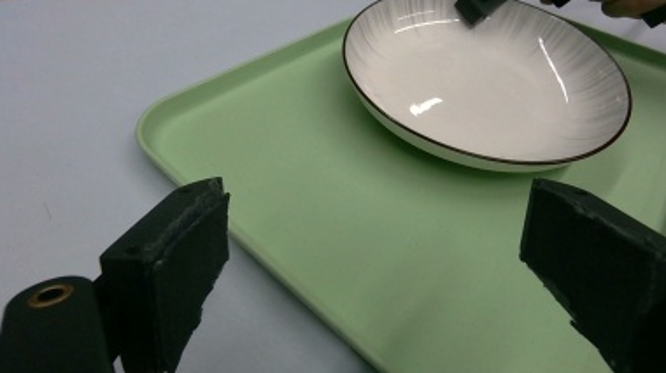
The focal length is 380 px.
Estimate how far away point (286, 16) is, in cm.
35.3
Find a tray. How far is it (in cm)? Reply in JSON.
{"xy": [321, 219], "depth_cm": 20.3}
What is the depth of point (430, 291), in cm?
18.2
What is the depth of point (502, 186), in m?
0.230
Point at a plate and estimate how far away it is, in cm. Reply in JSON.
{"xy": [496, 77], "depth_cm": 29.4}
